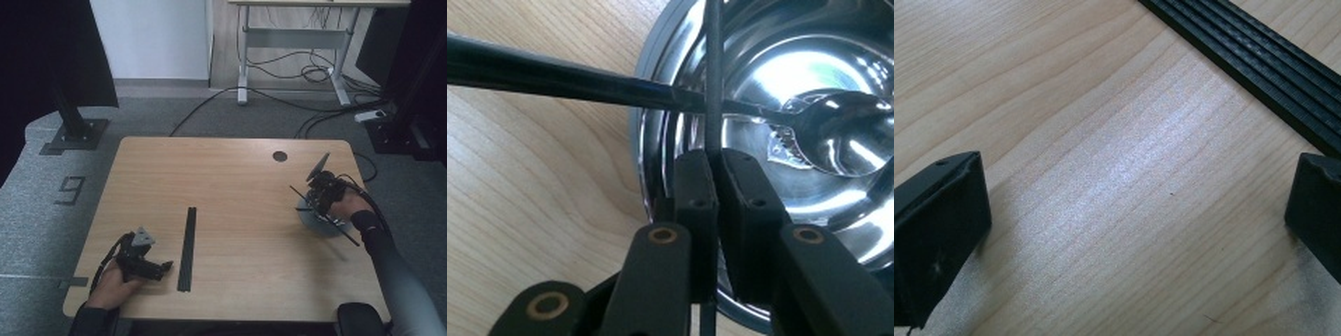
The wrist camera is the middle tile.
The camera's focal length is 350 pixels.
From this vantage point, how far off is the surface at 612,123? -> 15.5 cm.
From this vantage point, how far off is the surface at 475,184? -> 16.1 cm.
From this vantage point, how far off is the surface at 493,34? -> 14.5 cm.
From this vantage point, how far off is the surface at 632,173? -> 16.0 cm.
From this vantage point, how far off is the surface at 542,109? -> 15.3 cm.
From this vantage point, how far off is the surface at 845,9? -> 10.0 cm.
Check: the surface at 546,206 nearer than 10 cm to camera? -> No.
